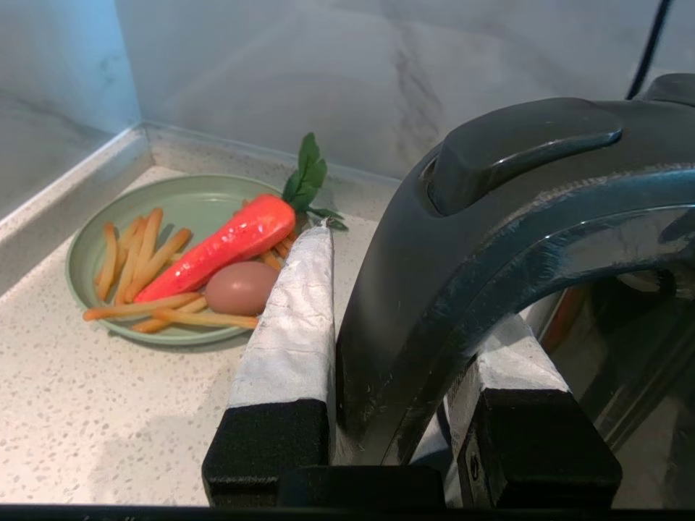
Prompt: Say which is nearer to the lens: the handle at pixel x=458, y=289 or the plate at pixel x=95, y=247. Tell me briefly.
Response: Looks like the handle.

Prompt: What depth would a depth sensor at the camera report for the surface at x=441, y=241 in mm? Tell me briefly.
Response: 85 millimetres, roughly.

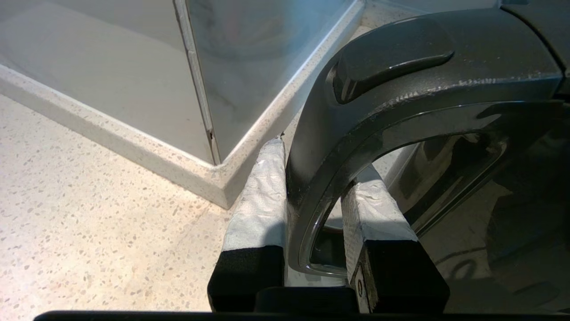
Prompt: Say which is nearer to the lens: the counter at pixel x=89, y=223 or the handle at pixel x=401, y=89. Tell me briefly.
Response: Looks like the handle.

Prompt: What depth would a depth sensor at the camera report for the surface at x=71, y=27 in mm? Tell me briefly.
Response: 209 millimetres, roughly.

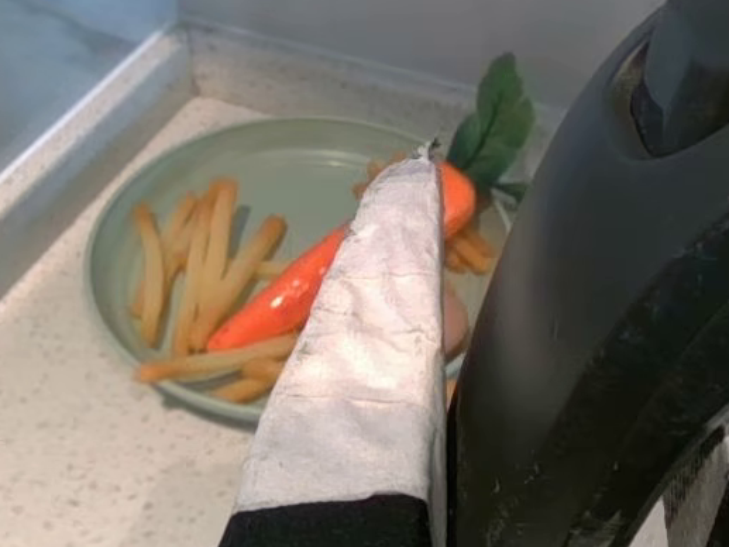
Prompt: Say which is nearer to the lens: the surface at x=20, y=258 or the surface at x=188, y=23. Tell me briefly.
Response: Looks like the surface at x=20, y=258.

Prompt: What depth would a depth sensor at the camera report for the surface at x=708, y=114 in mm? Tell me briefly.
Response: 81 millimetres, roughly.

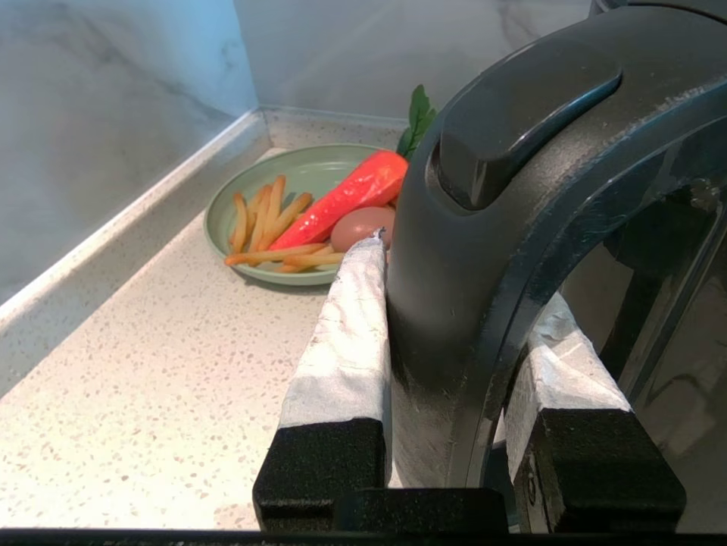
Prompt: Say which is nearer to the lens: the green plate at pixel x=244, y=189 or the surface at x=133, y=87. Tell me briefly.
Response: Looks like the surface at x=133, y=87.

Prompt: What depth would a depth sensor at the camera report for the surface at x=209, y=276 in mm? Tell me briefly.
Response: 424 millimetres, roughly.

